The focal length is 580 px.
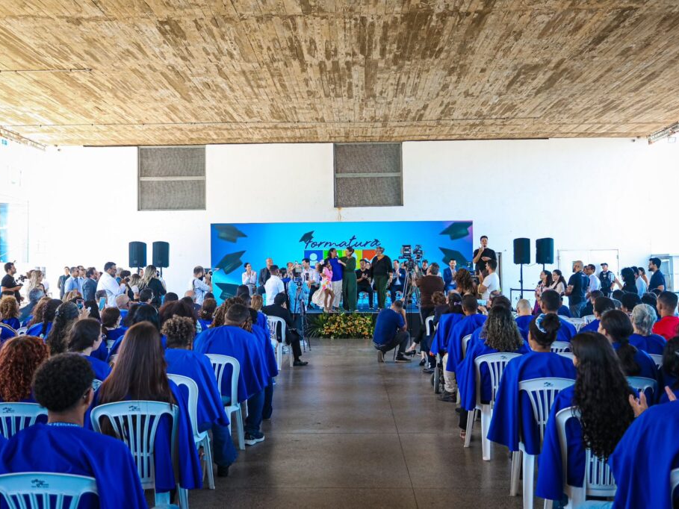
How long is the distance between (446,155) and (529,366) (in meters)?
11.8

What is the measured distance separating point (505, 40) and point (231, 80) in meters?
4.42

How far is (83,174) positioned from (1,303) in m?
10.4

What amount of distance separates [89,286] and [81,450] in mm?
9325

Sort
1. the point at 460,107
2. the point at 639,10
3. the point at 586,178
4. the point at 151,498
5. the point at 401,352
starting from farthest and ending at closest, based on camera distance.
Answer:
the point at 586,178
the point at 460,107
the point at 401,352
the point at 639,10
the point at 151,498

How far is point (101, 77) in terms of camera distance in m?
9.53

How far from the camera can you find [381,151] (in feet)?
47.9

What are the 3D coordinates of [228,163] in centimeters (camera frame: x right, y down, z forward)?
(-277, -229, 1461)

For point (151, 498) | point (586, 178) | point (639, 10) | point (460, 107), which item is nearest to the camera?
point (151, 498)

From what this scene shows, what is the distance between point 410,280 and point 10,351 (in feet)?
33.8

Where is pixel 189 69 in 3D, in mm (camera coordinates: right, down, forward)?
(-2357, -2903, 9162)

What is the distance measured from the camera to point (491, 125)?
42.2 feet

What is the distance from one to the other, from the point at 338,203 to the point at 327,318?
384 cm

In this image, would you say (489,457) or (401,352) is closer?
(489,457)

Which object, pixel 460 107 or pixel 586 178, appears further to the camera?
pixel 586 178

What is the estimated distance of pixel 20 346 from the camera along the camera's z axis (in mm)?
2578

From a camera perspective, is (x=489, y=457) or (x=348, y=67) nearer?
(x=489, y=457)

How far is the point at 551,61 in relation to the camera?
8.90 m

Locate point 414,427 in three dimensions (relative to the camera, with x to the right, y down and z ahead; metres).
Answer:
(0.66, 1.51, 5.06)

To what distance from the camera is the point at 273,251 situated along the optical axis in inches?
559

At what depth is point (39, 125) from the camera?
1262 centimetres

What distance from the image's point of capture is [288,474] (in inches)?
155

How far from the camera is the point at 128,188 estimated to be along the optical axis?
1471 centimetres
